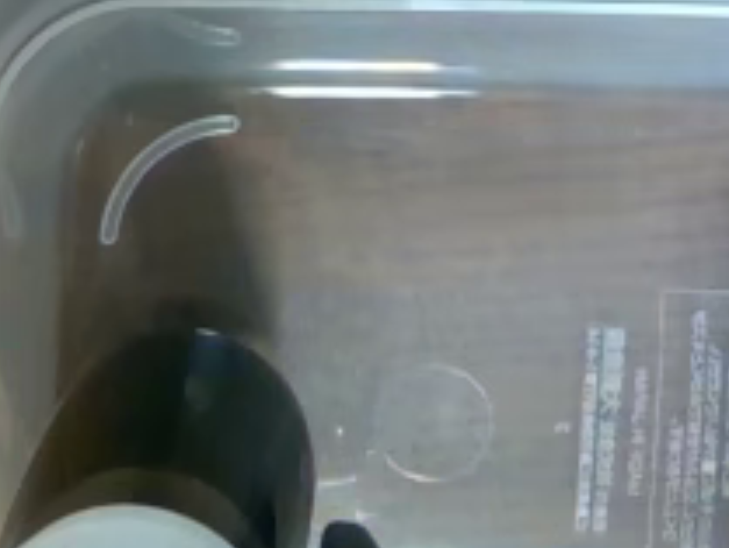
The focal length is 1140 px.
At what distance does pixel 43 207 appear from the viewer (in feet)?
0.63

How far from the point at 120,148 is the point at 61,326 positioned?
0.03 m

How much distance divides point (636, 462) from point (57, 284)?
10.4 cm

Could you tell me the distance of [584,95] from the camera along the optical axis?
20.7 centimetres

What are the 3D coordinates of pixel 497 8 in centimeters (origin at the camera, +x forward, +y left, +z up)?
(20.3, -2.2, 4.6)

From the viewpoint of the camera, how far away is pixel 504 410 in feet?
0.68

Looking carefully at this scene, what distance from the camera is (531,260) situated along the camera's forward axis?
0.21 m

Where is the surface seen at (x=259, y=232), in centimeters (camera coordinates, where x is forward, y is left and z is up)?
(19.9, 1.9, 0.7)

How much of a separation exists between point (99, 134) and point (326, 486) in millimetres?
73

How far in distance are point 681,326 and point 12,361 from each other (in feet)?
0.38

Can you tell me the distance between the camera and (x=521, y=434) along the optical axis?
8.23 inches

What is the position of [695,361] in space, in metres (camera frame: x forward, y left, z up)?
(0.213, -0.054, -0.014)

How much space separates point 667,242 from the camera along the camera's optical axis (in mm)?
211

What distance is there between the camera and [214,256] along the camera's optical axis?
0.650 ft

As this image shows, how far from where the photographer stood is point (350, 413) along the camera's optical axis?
204mm

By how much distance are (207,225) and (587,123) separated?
0.07 meters

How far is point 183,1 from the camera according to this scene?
7.59 inches
